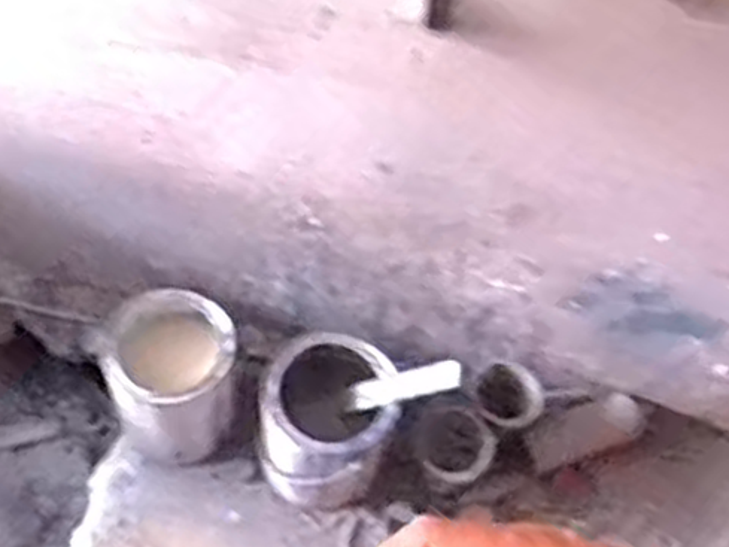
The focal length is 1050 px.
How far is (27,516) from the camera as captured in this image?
1614 millimetres

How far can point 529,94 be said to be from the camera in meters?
1.046

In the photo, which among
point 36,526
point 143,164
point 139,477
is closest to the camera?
point 143,164

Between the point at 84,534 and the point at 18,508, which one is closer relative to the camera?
the point at 84,534

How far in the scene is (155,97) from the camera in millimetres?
1168

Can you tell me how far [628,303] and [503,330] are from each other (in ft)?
0.583

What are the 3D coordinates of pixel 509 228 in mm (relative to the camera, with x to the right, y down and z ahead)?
(167, -53, 1245)

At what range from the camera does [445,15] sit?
3.195ft

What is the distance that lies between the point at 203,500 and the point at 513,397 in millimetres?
434

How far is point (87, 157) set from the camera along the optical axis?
1.292 meters

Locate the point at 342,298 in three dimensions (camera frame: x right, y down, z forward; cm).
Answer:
(-3.1, 3.4, 143.7)

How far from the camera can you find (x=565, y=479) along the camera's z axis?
145.7 centimetres

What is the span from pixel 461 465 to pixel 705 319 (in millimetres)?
342

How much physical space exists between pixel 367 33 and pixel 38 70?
0.409m

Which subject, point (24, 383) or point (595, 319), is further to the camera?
point (24, 383)

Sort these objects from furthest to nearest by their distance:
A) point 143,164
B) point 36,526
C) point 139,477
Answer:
point 36,526, point 139,477, point 143,164

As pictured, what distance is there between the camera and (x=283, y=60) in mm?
1079

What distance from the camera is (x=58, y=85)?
118.5 cm

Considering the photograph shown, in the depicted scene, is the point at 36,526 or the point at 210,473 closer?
the point at 210,473

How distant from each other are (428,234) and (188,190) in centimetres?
30.0

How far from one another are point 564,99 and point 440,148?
0.520ft

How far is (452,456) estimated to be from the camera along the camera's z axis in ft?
4.430

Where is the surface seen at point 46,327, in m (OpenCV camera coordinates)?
(-0.480, 0.082, 1.559)
